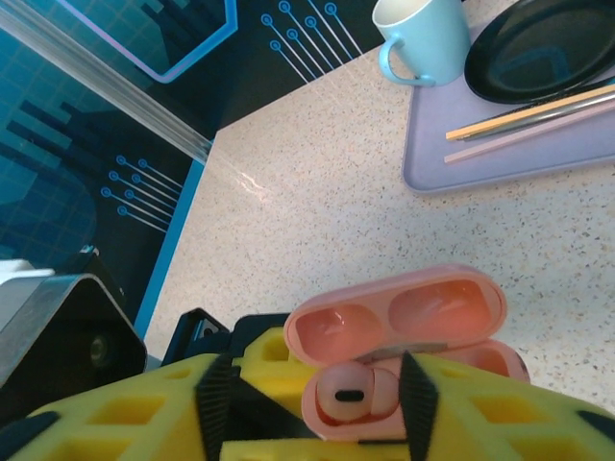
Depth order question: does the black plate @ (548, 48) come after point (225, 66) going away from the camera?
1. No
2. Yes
1

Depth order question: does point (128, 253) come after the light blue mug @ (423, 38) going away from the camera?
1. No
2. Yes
2

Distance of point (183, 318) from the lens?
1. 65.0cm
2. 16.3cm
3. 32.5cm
2

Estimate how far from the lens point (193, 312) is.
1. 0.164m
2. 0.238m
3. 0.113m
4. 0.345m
1

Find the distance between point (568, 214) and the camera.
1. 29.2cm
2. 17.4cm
1

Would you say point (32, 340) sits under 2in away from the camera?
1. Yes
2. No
2

